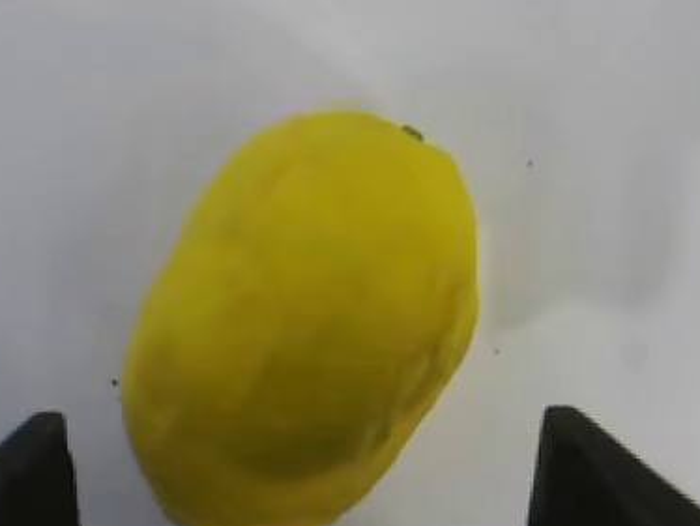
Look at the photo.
How far into the scene is point (x=412, y=255), counting from the camera (cm)? Number only.
=> 12.8
Which is farther out, point (x=431, y=85) or point (x=339, y=242)?
=> point (x=431, y=85)
Give the depth of the lemon located at (x=304, y=324) relative to the camera. [cm] Number only.
=> 12.3
Estimate how far from the lens point (x=637, y=399) is. [cm] Number only.
=> 15.6
How far is point (x=45, y=401) from me, looking through this camera (cm)? Number only.
=> 17.8
Is point (x=191, y=307) farther from the camera than point (x=438, y=433), or is it the other way around?
=> point (x=438, y=433)
Estimate the real-world distance between point (x=339, y=242) and the lemon located at (x=304, y=324). [cm] Number only.
=> 1.2
